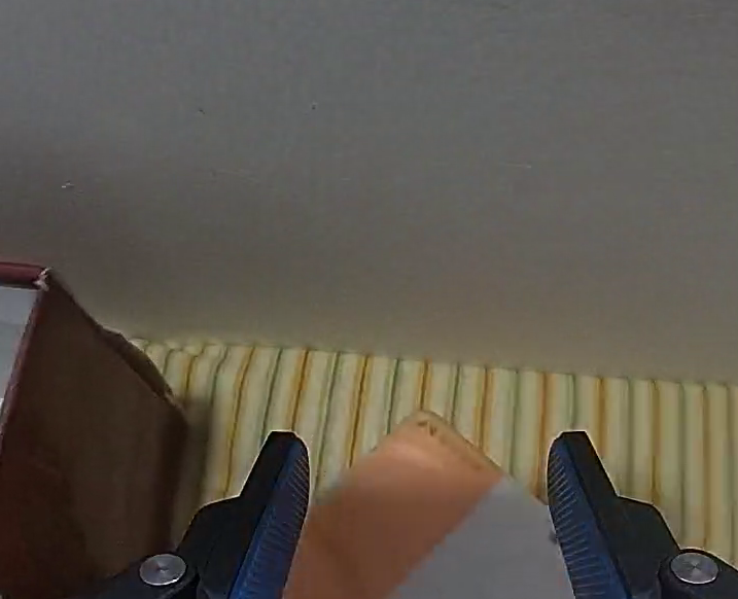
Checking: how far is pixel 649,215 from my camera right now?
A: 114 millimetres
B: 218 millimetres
A: 114 millimetres

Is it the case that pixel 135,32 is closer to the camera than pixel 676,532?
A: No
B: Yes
B: Yes

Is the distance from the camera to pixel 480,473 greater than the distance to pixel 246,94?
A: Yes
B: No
A: Yes

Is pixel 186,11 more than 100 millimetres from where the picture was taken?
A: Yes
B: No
B: No

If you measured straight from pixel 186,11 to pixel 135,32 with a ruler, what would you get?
10 millimetres.

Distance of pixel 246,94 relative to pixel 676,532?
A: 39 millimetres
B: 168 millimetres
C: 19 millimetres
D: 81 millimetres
B: 168 millimetres

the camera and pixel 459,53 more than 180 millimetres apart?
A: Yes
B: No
B: No

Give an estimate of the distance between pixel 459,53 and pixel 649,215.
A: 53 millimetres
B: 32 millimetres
A: 53 millimetres

